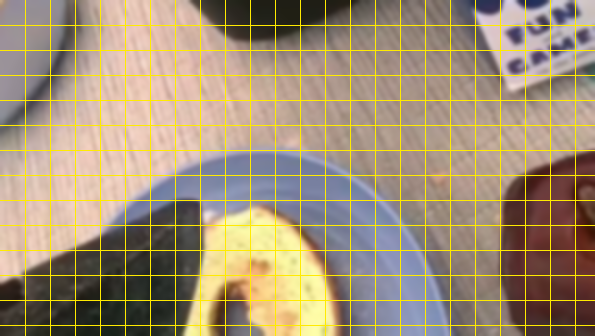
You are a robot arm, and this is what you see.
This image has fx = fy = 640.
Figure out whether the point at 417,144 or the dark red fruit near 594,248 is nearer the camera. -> The dark red fruit near 594,248, it seems.
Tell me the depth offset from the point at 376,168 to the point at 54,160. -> Something like 114 mm.
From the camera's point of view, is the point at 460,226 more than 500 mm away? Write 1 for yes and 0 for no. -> 0
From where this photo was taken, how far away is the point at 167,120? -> Looks like 365 mm.
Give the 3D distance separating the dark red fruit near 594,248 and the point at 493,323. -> About 81 mm.
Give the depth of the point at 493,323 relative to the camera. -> That's 239 mm.
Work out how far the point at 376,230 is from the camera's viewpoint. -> Roughly 256 mm from the viewpoint.
